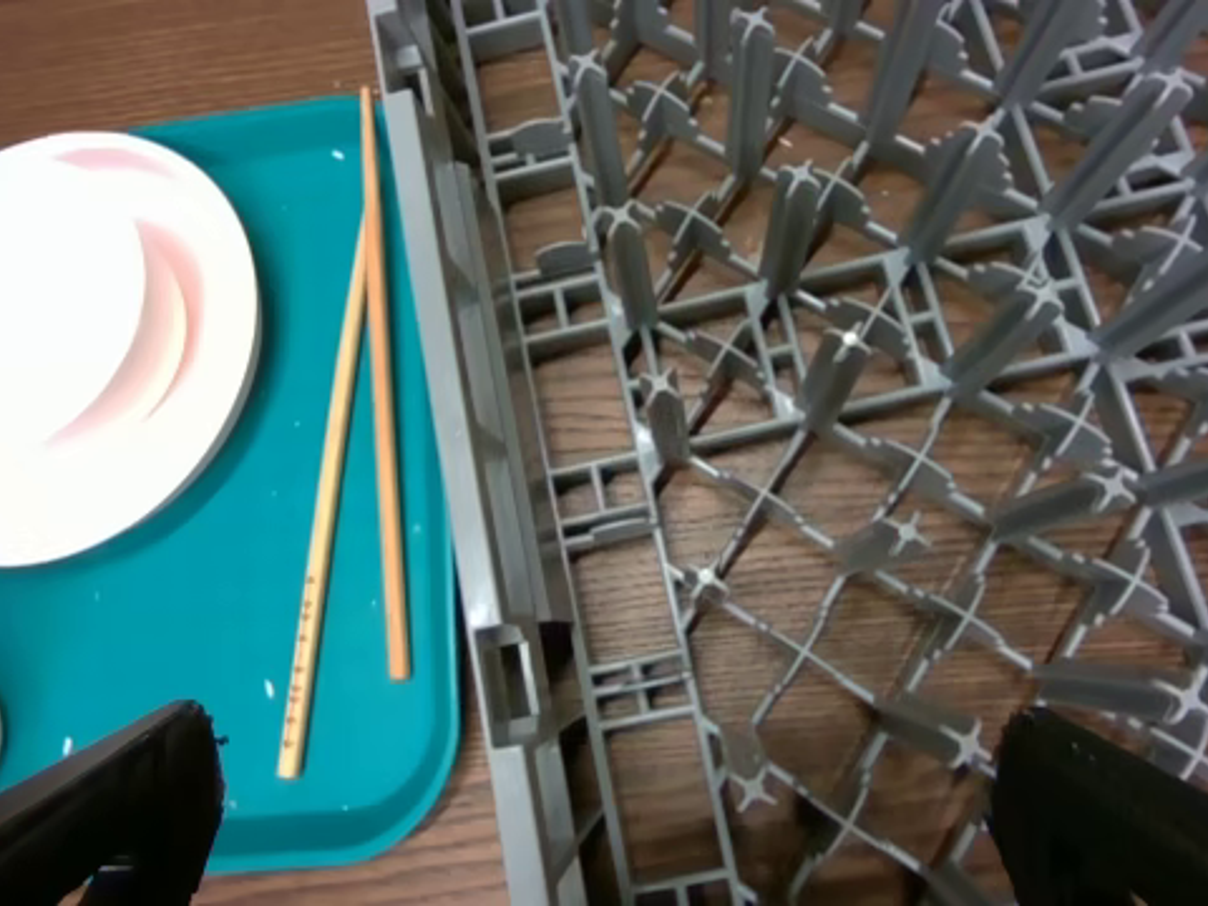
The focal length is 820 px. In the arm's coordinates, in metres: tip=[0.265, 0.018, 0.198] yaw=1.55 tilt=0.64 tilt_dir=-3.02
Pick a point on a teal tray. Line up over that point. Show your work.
Teal tray: at (134, 627)
Where the gripper would land: (662, 664)
Error right in the picture ≈ -0.208 m
Error up in the picture ≈ 0.010 m
Picture right, in the arm's axes = (cos(yaw), sin(yaw)) = (cos(1.55), sin(1.55)) = (0.021, 1.000)
Picture up, in the arm's axes = (-sin(yaw), cos(yaw)) = (-1.000, 0.021)
Move = error right · picture right + error up · picture up = -0.208 · (0.021, 1.000) + 0.010 · (-1.000, 0.021) = (-0.014, -0.208) m
Target = tip + move = (0.265, 0.018) + (-0.014, -0.208) = (0.251, -0.190) m
Length of the move = √((-0.014)² + (-0.208)²) = 0.208 m
Lined up before moving (within 0.02 m)? 0.208 ≥ 0.02, so no
